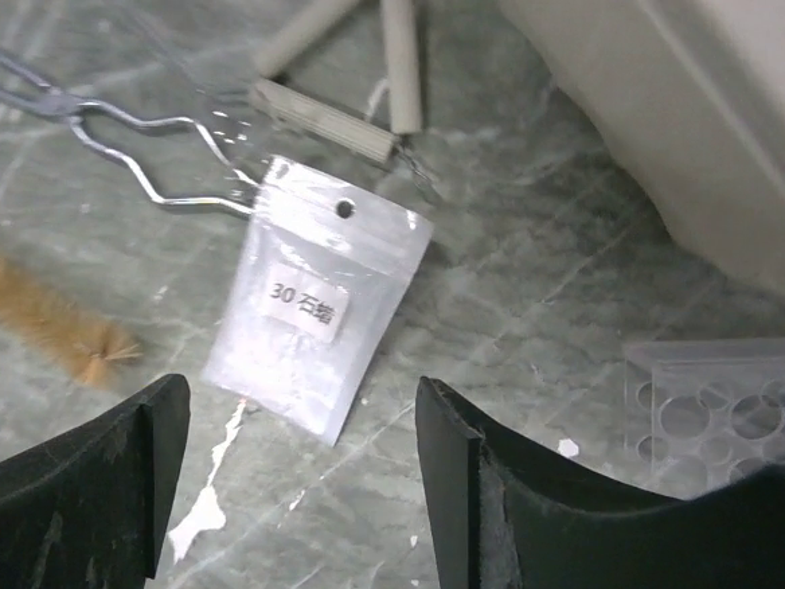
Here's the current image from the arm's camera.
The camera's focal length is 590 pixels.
Does the tan rubber tube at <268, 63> lie within pixel columns width / 2 to width?
[A] no [B] yes
[A] no

With pixel x increasing to the right, is the image centre's x minus the tan rubber tube's x-coordinate positive or negative?
[A] positive [B] negative
[A] positive

If you slide a sheet of paper up over the printed photo from its bottom edge, which of the white packet at <335, 245> or the tan rubber tube gets hidden first?
[A] the white packet [B] the tan rubber tube
[A] the white packet

